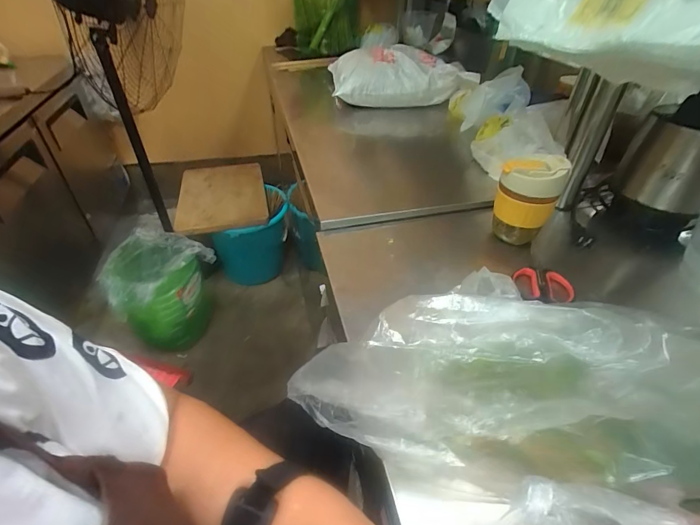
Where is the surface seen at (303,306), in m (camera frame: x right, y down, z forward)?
(-0.195, 0.183, 1.529)

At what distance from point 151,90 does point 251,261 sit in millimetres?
800

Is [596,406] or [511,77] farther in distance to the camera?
[511,77]

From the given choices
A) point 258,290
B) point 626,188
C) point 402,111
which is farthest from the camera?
point 258,290

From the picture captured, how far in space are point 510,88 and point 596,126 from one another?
0.36m

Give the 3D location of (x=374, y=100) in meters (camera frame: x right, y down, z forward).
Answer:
(0.071, -0.467, 1.052)

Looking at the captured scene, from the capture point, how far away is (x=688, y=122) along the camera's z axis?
512mm

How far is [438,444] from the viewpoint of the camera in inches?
10.69

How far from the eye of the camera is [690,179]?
1.739 ft

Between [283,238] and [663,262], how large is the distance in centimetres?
139.2

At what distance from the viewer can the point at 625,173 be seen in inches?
23.71

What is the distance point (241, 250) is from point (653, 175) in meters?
1.55

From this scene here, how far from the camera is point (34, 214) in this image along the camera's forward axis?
1.23m

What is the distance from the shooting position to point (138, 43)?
1.23m

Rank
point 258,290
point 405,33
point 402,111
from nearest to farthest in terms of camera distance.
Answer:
point 402,111
point 258,290
point 405,33

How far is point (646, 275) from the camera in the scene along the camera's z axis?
0.61m

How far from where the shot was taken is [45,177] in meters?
1.22

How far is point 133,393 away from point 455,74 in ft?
3.70

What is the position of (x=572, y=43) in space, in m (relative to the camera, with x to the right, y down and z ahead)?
(0.288, -0.283, 0.472)

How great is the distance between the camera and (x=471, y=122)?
2.962ft

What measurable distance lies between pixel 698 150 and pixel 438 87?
671mm

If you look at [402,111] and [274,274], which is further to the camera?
[274,274]

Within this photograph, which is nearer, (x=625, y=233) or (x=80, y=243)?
(x=625, y=233)
